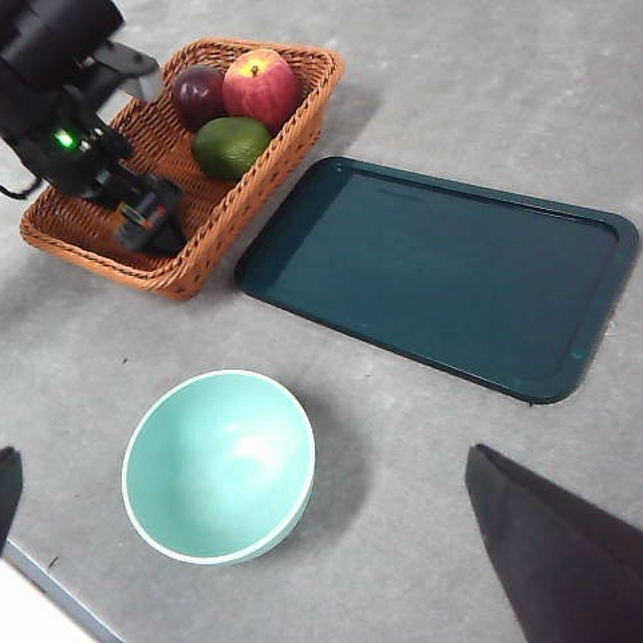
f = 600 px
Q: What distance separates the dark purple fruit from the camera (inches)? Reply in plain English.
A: Maybe 22.2 inches.
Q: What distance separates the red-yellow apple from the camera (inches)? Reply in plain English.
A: Maybe 20.9 inches.
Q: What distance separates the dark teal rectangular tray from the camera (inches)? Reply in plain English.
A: Maybe 17.8 inches.
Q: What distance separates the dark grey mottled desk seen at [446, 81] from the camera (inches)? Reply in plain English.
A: Maybe 22.7 inches.
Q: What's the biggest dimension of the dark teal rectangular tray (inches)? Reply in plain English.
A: I'd say 10.5 inches.
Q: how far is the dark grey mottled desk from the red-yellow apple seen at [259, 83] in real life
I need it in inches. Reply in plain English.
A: They're about 7.3 inches apart.
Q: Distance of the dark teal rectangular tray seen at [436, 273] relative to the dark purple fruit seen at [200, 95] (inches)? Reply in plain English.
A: Around 10.9 inches, point to point.
